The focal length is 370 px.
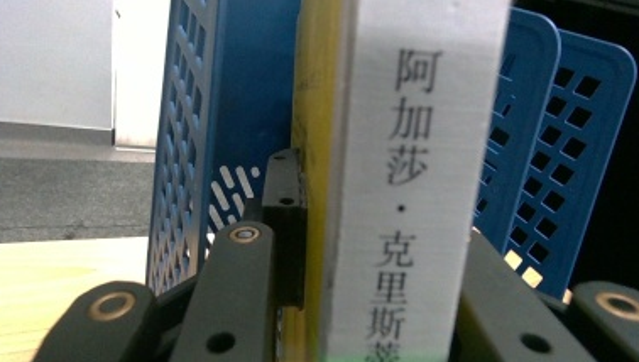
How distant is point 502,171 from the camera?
20.0cm

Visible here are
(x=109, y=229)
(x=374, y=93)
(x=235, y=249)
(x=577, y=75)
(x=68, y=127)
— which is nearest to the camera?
(x=374, y=93)

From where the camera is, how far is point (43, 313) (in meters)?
0.255

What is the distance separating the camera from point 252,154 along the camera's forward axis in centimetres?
23.9

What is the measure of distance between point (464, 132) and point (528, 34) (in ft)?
0.591

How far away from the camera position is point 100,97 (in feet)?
4.324

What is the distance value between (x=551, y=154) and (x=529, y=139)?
90mm

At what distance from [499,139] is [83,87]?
145.8cm

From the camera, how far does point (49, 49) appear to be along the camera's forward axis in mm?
1180

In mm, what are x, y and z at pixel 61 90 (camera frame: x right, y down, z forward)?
(-911, -320, 1256)

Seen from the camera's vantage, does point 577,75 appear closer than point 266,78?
No

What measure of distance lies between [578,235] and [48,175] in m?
1.455

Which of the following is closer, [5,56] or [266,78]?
[266,78]

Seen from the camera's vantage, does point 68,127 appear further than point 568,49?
Yes

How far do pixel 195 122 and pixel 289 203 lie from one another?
0.060 metres

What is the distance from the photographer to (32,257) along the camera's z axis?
289mm

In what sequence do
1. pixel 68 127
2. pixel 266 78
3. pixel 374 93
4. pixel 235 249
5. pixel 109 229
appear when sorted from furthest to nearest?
pixel 68 127, pixel 109 229, pixel 266 78, pixel 235 249, pixel 374 93

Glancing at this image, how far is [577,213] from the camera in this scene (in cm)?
24.4

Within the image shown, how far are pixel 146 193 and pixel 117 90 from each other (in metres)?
0.498

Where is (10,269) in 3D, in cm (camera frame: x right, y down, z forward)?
(-24.2, 7.0, 27.5)

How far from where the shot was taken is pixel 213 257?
69 millimetres

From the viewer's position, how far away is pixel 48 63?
3.924 ft

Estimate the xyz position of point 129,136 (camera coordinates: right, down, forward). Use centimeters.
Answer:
(-80.6, -19.0, 152.0)
